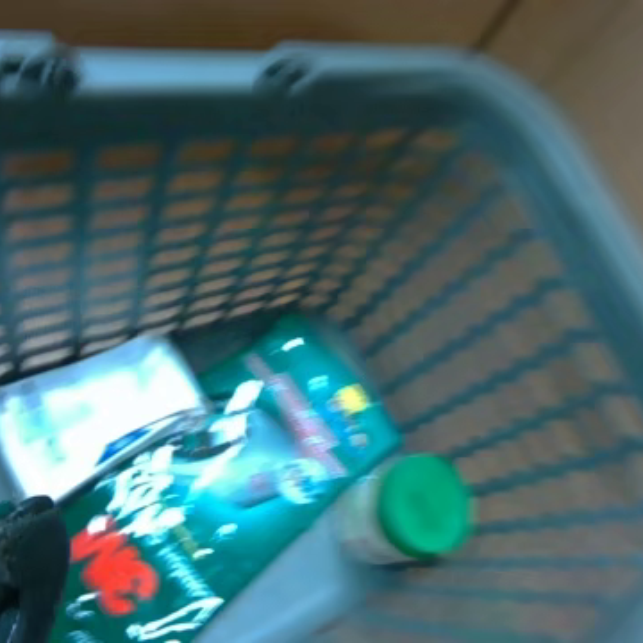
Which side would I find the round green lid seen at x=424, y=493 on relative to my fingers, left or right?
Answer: From what I can see, right.
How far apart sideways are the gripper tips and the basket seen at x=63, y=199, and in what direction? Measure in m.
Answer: Roughly 0.137 m to the left.
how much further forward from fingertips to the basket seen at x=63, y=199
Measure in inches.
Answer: About 7.3 in.
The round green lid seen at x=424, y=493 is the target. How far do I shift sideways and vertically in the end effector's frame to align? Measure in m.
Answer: Shift 0.037 m to the right and 0.203 m down.
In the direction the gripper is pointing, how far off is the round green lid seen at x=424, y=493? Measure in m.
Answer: 0.229 m along the approach axis.
